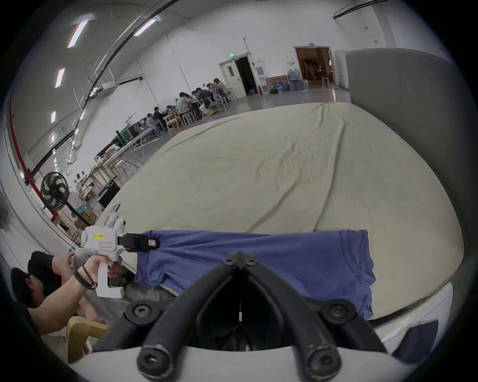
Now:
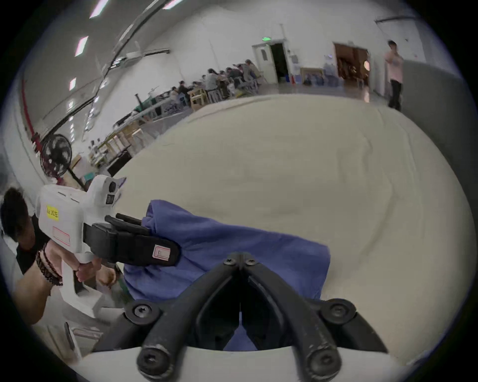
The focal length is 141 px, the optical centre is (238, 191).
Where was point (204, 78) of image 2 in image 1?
[177, 102]
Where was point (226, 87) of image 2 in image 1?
[198, 108]
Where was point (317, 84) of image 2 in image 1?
[283, 91]
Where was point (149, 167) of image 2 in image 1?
[137, 193]
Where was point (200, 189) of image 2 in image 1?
[172, 203]
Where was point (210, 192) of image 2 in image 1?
[177, 203]
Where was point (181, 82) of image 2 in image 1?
[156, 108]
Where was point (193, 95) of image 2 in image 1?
[168, 120]
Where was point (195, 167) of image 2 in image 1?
[169, 189]
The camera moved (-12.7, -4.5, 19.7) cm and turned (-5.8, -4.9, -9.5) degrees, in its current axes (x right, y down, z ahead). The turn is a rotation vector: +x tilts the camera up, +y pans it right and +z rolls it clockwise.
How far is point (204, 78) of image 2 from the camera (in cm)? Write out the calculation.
In image 1: (177, 102)
Lens distortion: too large to triangulate
Depth by eye ≈ 364.4 cm
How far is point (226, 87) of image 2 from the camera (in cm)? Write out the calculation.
In image 1: (198, 108)
Lens distortion: too large to triangulate
Depth by eye ≈ 395.7 cm
